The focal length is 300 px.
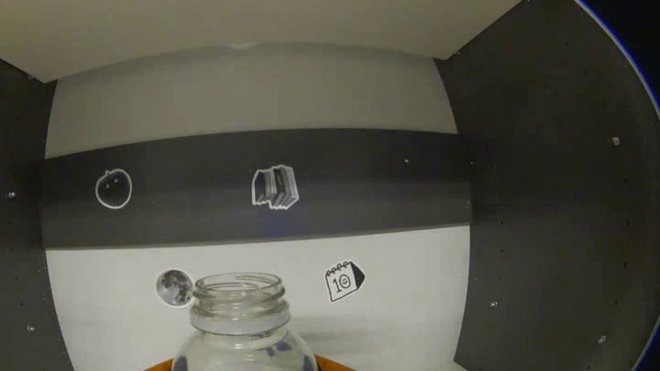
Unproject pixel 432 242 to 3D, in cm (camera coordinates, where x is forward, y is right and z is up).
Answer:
(30.2, 11.2, -6.4)

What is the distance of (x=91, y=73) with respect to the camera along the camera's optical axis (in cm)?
23.0

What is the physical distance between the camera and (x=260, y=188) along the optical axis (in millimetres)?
262

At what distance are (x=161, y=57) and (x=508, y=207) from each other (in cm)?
38.5

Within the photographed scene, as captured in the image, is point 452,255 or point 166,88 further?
point 452,255

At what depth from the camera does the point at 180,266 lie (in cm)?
23.4

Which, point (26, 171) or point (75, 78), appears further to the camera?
point (75, 78)

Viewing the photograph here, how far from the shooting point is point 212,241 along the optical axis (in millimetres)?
245

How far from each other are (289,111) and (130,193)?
175mm

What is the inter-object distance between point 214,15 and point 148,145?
0.155 m

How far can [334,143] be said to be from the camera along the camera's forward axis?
0.286 m

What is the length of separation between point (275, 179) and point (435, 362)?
31.4 cm

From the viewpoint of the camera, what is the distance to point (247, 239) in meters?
0.254

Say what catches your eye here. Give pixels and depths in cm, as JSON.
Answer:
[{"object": "cabinet shelf", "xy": [396, 345], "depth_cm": 28.2}]

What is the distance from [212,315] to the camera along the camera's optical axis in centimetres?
9.2

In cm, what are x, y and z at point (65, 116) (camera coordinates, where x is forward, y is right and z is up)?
(21.8, -26.9, 10.2)

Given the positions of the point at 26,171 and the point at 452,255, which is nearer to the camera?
the point at 26,171

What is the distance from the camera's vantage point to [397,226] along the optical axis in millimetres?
293
